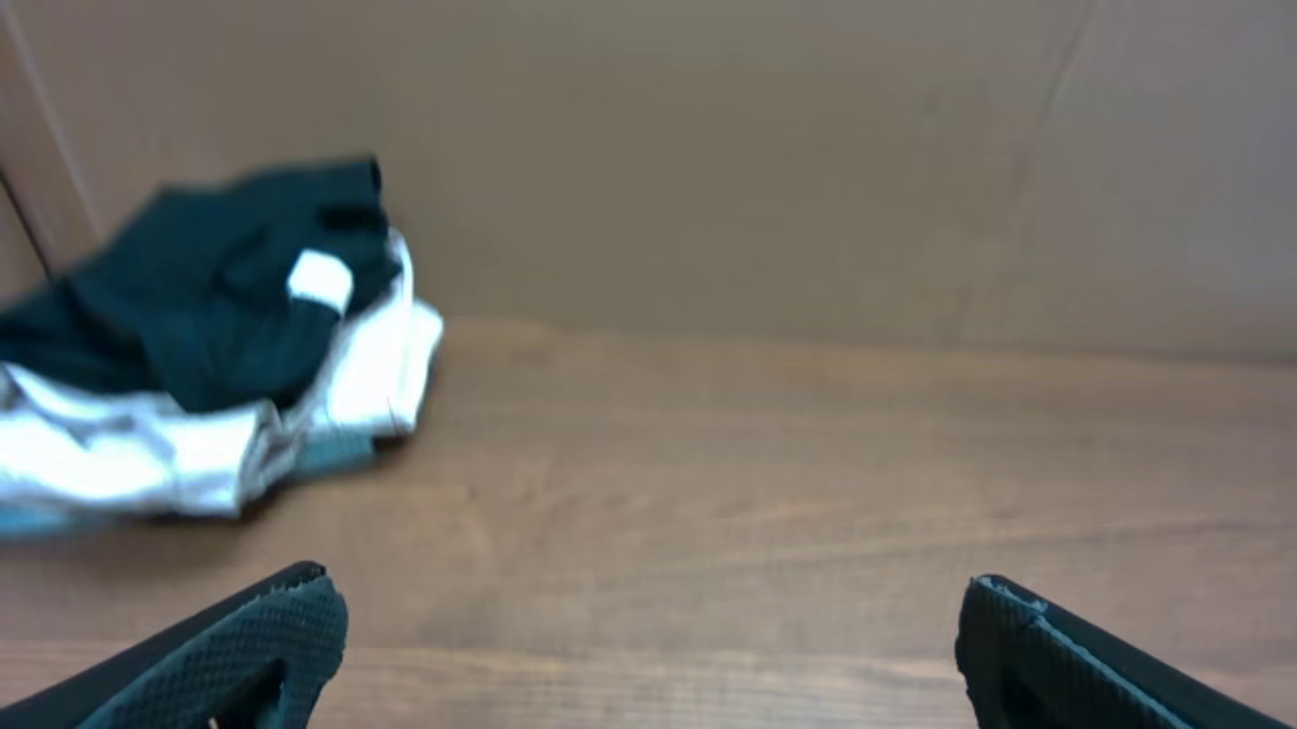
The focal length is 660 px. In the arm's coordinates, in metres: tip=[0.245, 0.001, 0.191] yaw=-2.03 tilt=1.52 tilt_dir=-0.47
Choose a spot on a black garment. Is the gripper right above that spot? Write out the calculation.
Black garment: pixel (227, 341)
Where the gripper would land: below the image
Gap right in the image ≈ -0.218 m
Gap up in the image ≈ 0.250 m
Image right, in the arm's axes = (cos(yaw), sin(yaw)) = (cos(-2.03), sin(-2.03)) = (-0.443, -0.896)
Image up, in the arm's axes = (-sin(yaw), cos(yaw)) = (0.896, -0.443)
Move = gap right × image right + gap up × image up = -0.218 × (-0.443, -0.896) + 0.250 × (0.896, -0.443) = (0.321, 0.085) m
Goal = tip + move = (0.245, 0.001) + (0.321, 0.085) = (0.566, 0.086) m
Length of the move = √(0.321² + 0.085²) = 0.332 m
Lined up (within 0.02 m)? 0.332 ≥ 0.02, so no
